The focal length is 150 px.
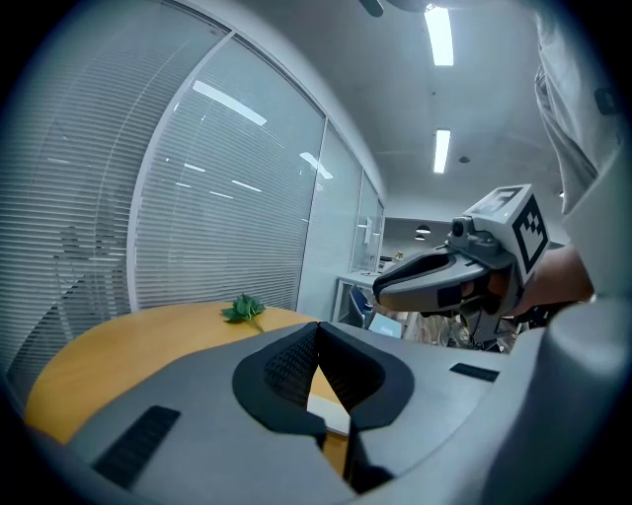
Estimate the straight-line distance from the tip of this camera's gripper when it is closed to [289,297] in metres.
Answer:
1.20

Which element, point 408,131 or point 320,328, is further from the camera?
point 408,131

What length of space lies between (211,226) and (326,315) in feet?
5.47

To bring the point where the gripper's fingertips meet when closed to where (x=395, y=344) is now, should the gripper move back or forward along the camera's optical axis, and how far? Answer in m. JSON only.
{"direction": "back", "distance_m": 0.047}

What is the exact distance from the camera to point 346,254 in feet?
7.08

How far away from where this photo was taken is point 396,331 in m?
1.01

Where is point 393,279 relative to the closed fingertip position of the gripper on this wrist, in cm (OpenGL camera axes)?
(8.0, 2.2, -4.6)

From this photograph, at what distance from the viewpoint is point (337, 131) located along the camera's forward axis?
5.084 feet

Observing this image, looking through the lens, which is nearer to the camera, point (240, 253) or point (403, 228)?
point (240, 253)

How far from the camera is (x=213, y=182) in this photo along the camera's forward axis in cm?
64.2

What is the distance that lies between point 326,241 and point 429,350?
1.60 meters

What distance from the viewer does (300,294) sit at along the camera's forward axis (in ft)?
4.47

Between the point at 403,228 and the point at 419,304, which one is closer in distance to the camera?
the point at 419,304

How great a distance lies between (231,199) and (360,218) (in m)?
2.21

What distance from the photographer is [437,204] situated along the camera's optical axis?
141.18 inches

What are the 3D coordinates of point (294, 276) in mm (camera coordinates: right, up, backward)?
(-187, -211, -1266)

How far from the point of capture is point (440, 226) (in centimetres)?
408.7

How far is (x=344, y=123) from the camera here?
5.545 feet

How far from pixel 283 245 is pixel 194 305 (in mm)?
714

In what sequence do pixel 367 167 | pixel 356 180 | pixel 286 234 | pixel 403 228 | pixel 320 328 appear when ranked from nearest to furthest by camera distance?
pixel 320 328, pixel 286 234, pixel 356 180, pixel 367 167, pixel 403 228

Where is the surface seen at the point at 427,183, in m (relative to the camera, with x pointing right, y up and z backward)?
(3.343, 2.074, -3.654)

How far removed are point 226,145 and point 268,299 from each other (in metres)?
1.03

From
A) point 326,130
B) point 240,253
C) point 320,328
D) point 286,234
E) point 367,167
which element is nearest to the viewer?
point 320,328

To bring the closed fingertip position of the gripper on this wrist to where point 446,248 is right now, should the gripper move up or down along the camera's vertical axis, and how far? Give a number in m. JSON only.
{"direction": "up", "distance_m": 0.059}

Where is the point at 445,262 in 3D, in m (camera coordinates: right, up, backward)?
(0.154, -0.013, -0.144)

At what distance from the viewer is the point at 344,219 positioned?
6.425 ft

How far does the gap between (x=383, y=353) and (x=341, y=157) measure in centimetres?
211.0
